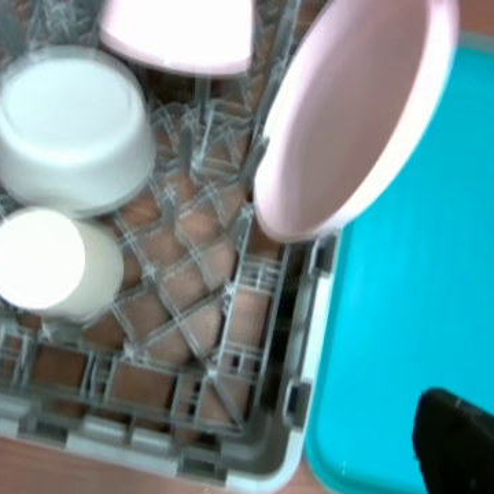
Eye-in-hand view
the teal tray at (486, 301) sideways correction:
Right 25.0 centimeters.
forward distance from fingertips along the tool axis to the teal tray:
26.0 centimeters.
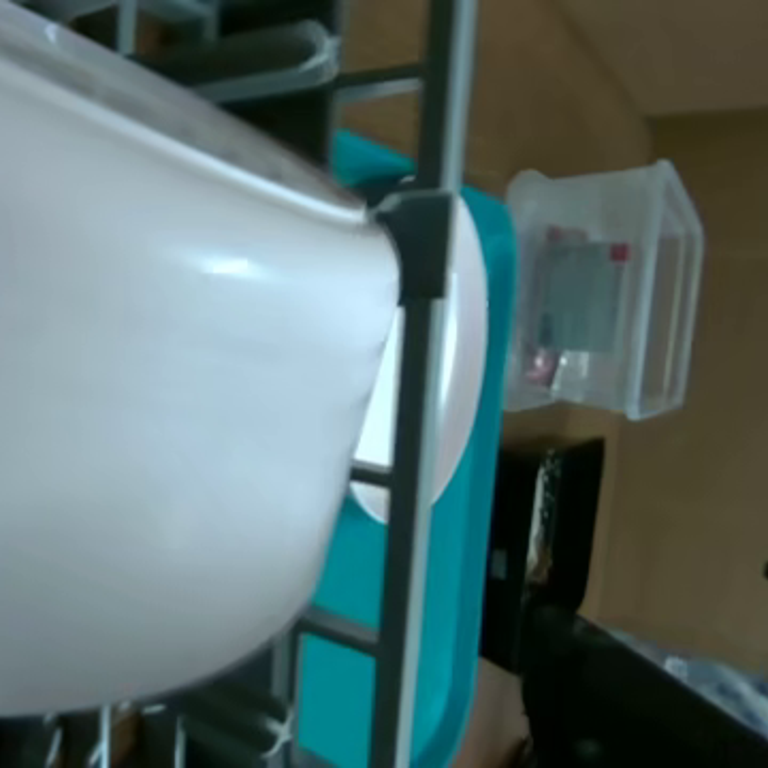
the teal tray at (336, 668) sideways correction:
Right 2.9 centimeters.
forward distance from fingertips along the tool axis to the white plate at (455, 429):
32.2 centimeters.
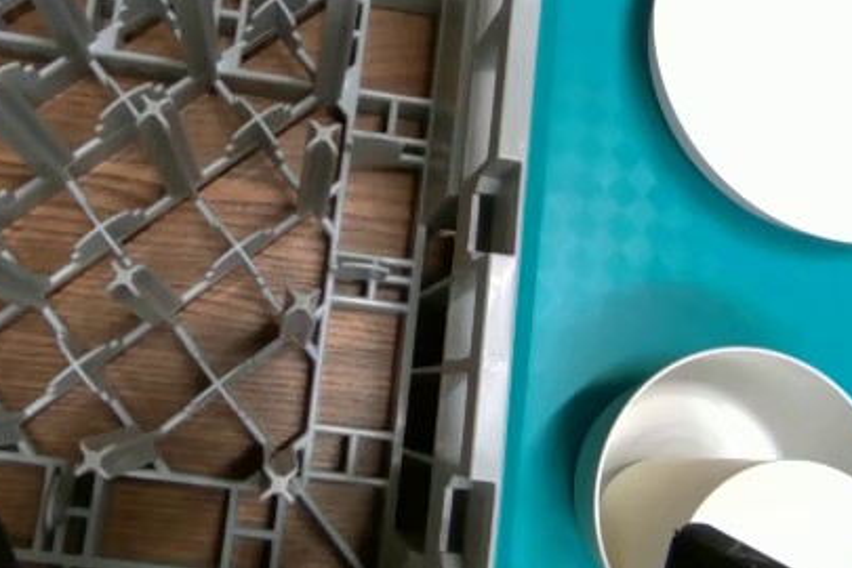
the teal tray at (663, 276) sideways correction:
Right 14.7 centimeters.
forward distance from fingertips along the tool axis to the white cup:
9.1 centimeters.
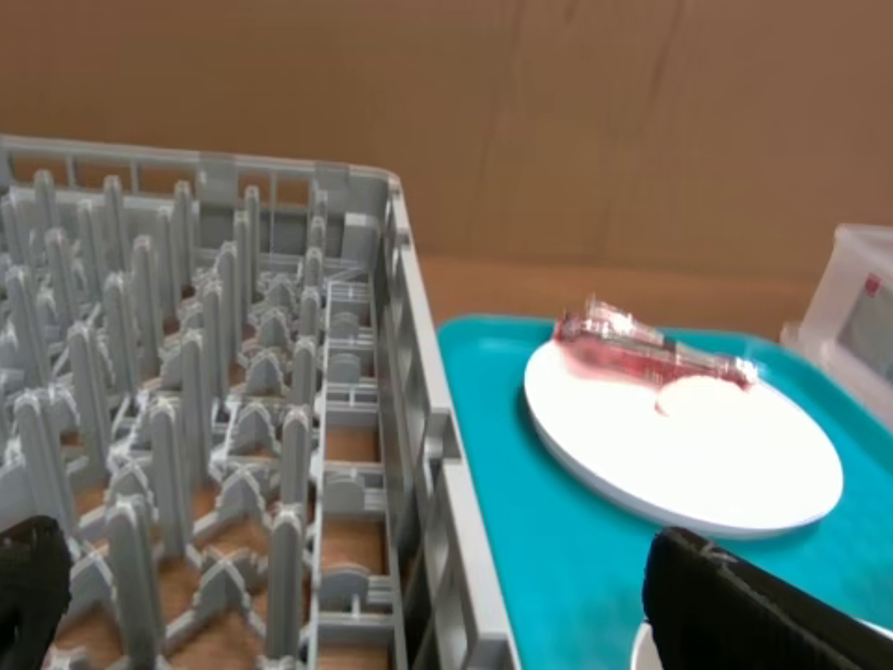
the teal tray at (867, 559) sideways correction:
Right 27.3 centimeters.
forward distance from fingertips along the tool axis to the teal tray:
16.6 centimeters.
